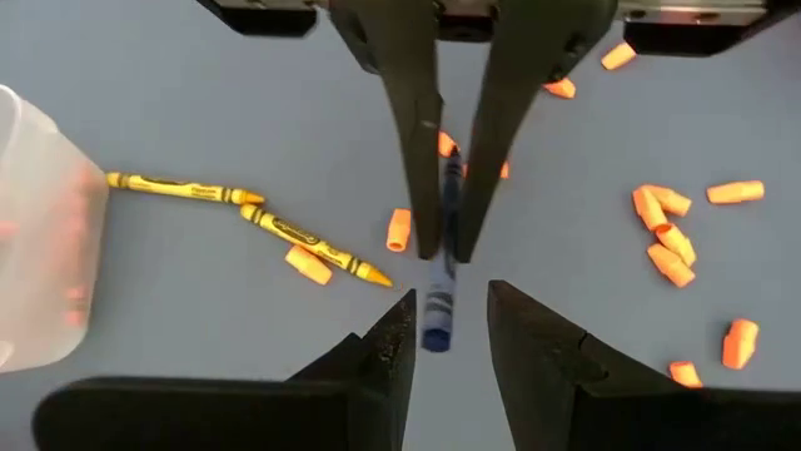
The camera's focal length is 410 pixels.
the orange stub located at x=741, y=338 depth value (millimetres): 205
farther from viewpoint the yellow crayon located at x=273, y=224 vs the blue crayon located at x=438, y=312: yellow crayon
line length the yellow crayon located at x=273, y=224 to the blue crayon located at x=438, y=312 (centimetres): 14
